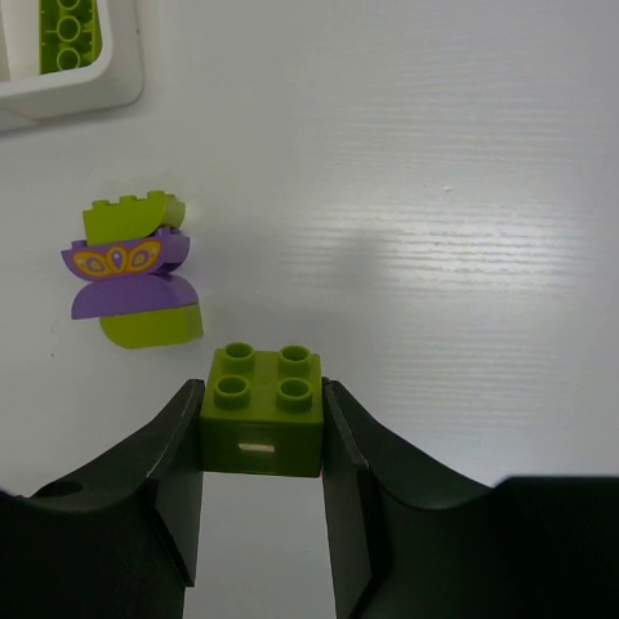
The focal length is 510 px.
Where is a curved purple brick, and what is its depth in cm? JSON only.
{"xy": [124, 295], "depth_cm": 26.9}
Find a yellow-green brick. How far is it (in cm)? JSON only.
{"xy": [261, 413], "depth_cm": 12.5}
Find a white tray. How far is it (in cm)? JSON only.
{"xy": [9, 96], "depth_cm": 24.0}
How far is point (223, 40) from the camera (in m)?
0.275
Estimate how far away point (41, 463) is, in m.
0.321
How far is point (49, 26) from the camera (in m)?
0.268
